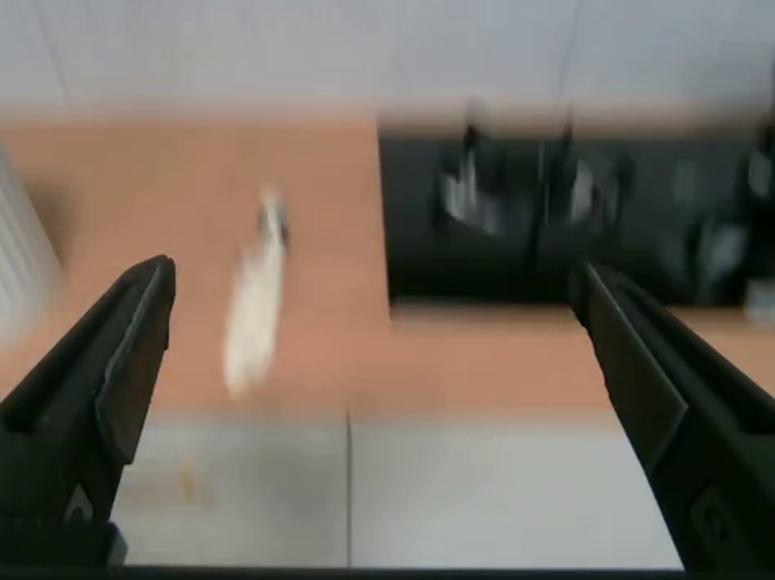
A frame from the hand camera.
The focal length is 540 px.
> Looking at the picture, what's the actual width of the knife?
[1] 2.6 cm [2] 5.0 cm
2
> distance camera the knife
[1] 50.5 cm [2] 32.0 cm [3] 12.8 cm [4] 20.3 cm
1
